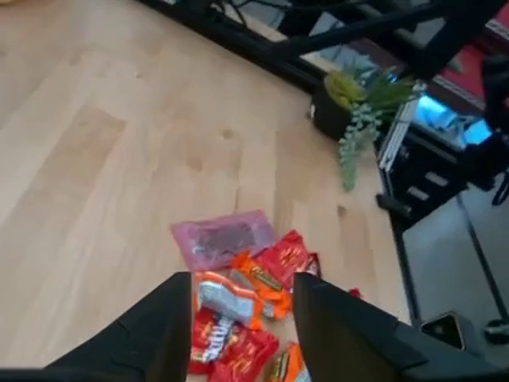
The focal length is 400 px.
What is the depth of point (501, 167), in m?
0.724
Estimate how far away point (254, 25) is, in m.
0.693
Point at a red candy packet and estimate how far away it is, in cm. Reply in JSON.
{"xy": [253, 345], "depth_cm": 31.9}
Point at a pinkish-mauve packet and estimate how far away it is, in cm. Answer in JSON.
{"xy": [211, 239], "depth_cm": 38.3}
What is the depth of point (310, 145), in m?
0.573
